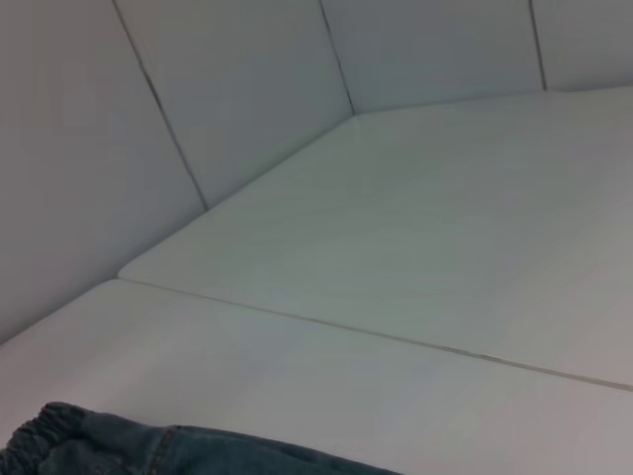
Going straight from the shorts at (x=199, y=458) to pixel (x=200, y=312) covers 251 millimeters.
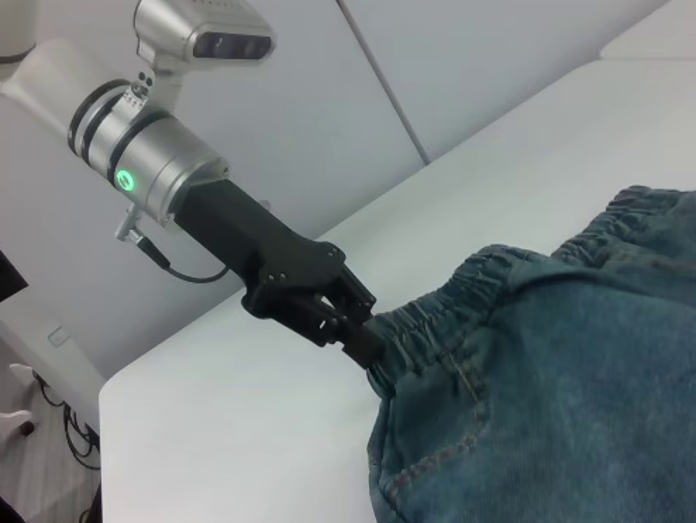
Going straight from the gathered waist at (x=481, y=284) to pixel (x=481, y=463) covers 133 millimeters.
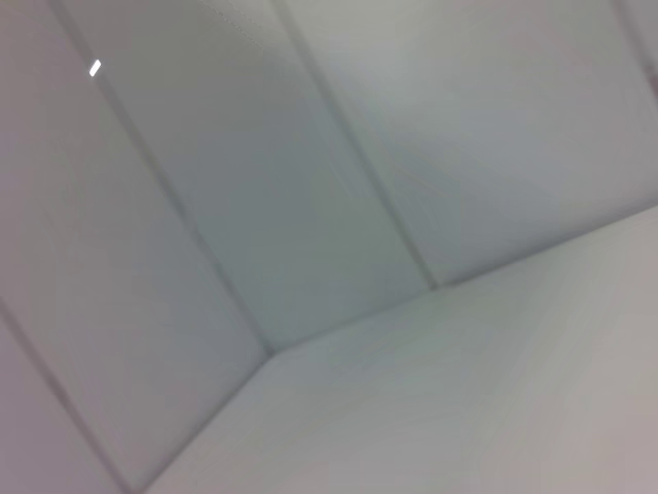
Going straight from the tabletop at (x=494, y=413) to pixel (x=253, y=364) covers 660 millimeters.
